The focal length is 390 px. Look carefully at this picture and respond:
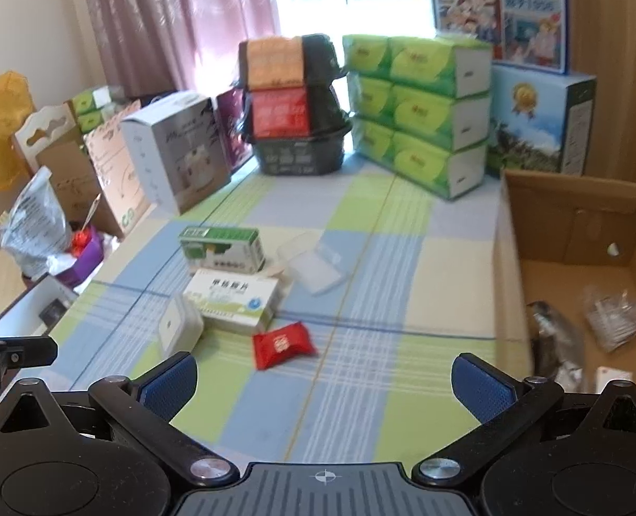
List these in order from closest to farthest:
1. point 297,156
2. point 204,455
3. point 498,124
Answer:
point 204,455 < point 498,124 < point 297,156

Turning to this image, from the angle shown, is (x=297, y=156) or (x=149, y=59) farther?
(x=149, y=59)

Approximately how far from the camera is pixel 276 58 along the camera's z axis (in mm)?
594

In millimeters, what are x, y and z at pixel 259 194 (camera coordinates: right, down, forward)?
(-106, -116, 701)

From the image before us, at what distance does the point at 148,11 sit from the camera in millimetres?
1437

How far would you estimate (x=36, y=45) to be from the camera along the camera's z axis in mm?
1373

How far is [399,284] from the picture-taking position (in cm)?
47.6

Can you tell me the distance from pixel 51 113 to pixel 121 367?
55.84 inches

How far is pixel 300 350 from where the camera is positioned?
40.8cm

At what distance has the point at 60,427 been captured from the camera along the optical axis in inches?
2.32

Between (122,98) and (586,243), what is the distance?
1.611 meters

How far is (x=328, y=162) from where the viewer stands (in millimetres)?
702

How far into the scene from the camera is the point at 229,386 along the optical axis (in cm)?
39.2

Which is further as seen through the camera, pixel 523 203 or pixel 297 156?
pixel 297 156

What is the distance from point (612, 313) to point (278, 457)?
379 millimetres

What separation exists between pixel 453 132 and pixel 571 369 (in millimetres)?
376

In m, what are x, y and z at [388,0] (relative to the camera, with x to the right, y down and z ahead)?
(0.305, -1.132, 1.437)
